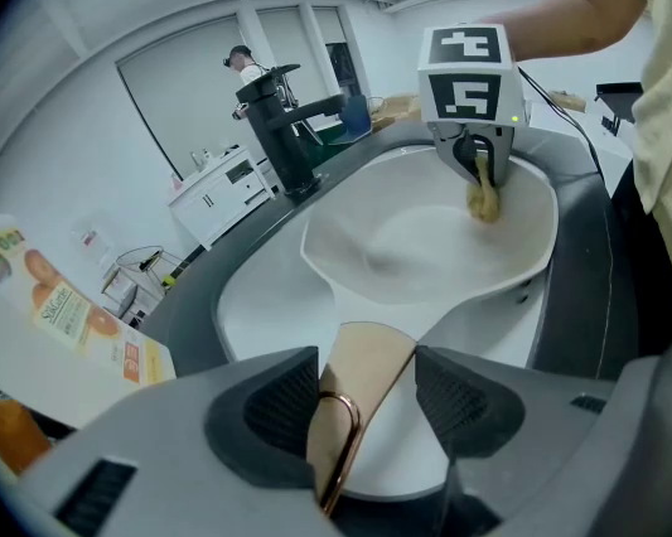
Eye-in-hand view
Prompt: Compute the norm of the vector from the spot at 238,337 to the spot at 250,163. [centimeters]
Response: The distance is about 230.7 centimeters.

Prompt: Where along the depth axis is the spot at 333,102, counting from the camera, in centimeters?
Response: 17.3 centimeters or so.

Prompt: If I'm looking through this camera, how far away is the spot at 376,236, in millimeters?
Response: Roughly 315 millimeters.

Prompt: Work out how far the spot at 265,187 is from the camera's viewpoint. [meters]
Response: 2.156 meters from the camera.

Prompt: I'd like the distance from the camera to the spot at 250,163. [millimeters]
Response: Depth: 1922 millimeters.

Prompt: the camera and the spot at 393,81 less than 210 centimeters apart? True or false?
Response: False

